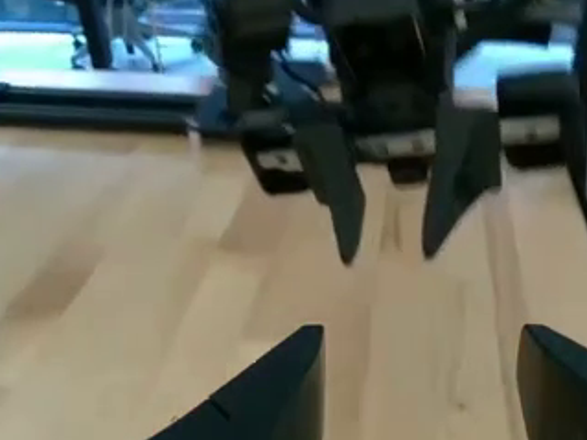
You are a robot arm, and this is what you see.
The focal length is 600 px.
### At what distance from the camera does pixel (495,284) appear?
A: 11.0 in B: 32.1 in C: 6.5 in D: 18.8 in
D

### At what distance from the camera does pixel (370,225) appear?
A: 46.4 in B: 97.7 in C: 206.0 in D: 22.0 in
D

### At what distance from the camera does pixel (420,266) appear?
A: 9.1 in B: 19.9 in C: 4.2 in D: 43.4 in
B

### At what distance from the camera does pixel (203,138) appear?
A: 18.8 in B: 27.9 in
B

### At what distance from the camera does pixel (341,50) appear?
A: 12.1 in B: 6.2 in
A

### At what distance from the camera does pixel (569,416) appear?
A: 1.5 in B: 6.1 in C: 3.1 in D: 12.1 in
C

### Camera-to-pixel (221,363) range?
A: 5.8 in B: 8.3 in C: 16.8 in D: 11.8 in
C

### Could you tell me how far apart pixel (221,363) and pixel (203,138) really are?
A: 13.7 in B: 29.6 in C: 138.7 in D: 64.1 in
A

